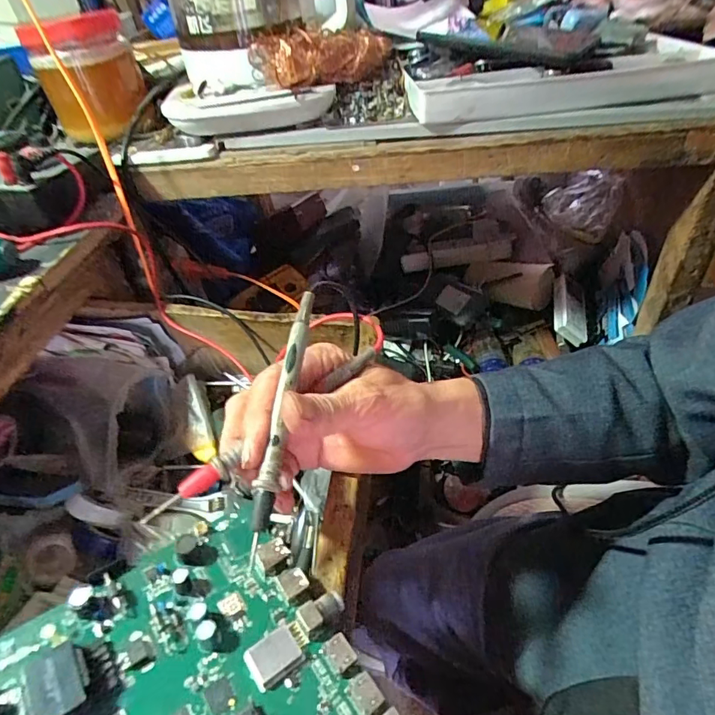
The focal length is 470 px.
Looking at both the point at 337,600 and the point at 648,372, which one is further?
the point at 648,372

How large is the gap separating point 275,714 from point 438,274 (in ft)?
2.176

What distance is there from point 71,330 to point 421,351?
0.493 m

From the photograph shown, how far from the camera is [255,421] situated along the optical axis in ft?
0.762

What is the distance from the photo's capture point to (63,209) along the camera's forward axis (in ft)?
1.284

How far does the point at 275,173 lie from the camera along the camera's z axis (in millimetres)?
447

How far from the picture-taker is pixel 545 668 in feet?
1.115

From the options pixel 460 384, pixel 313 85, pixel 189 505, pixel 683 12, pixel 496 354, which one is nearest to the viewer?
pixel 460 384

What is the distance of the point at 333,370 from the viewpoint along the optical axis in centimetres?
27.5

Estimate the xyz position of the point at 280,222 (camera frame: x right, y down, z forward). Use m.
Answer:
(-0.141, -0.247, 0.862)

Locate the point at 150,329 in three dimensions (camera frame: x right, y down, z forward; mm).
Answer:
(-195, -27, 445)

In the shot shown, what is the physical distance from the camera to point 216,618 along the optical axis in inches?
9.76

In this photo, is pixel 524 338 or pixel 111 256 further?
pixel 524 338

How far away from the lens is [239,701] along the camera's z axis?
0.221 m

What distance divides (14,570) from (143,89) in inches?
18.05

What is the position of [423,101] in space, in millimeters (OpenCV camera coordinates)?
(57, -223, 411)

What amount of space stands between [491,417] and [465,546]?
0.230 m

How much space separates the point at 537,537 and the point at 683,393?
0.210 m

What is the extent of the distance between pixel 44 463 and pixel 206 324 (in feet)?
0.574

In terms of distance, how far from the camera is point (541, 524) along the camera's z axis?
468 mm

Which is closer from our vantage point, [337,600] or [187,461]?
[337,600]

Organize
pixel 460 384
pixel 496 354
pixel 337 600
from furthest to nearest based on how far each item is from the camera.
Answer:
pixel 496 354 → pixel 460 384 → pixel 337 600

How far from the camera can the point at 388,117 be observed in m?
0.458
